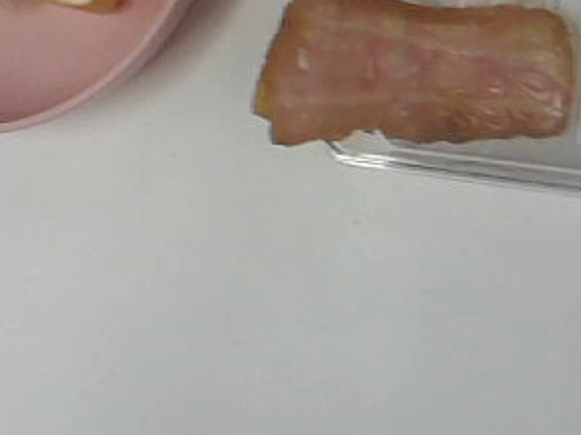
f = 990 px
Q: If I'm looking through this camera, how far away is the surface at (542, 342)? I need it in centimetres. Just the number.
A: 33.0
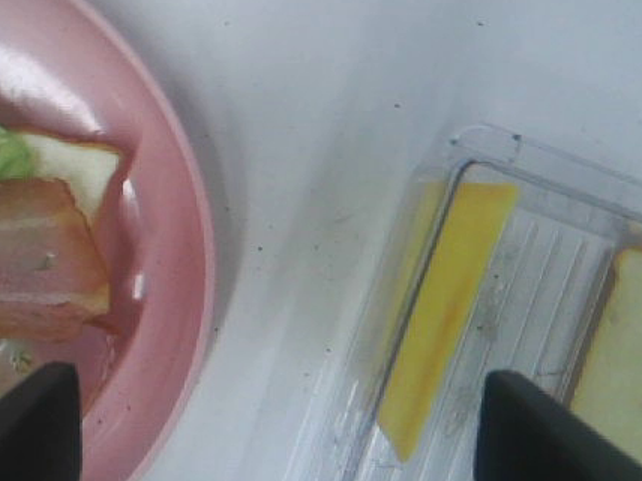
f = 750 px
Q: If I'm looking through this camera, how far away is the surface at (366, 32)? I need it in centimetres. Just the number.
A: 27.2
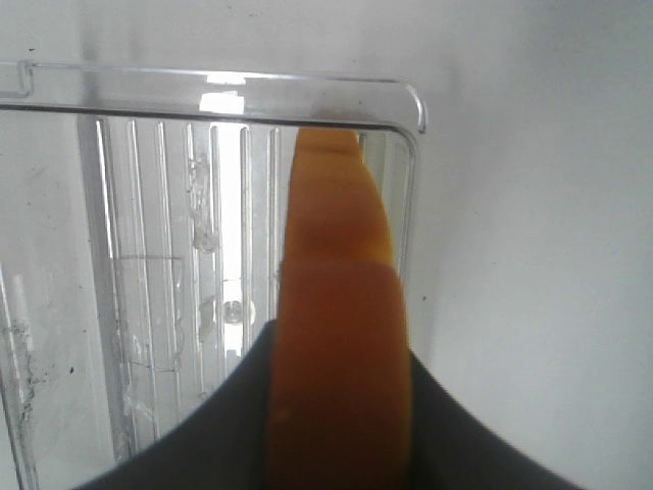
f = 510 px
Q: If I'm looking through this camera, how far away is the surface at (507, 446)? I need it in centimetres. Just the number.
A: 7.0
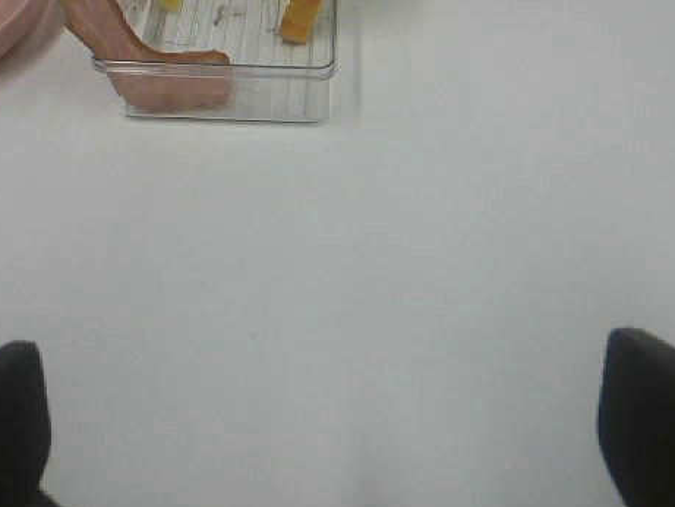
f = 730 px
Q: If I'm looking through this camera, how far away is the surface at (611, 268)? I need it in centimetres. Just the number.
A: 38.2
